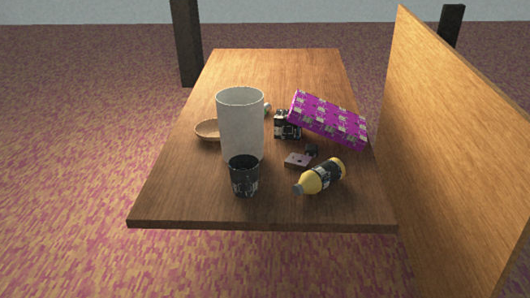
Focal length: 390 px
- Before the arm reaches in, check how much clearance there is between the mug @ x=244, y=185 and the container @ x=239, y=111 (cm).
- 8 centimeters
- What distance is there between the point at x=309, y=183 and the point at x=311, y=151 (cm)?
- 21 centimeters
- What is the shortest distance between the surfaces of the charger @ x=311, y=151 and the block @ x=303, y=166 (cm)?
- 1 centimeter
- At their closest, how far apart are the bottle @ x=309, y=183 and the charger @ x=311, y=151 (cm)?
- 7 centimeters
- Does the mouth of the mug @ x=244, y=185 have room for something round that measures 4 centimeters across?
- yep
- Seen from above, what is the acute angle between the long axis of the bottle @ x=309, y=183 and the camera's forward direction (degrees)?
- 50°
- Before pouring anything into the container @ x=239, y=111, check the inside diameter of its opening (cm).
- 13 centimeters
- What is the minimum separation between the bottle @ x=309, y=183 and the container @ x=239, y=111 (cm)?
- 17 centimeters
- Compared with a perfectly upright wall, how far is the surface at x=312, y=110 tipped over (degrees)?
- 68°
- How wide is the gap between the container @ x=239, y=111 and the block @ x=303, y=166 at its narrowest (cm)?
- 8 centimeters
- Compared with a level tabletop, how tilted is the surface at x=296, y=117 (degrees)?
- 89°
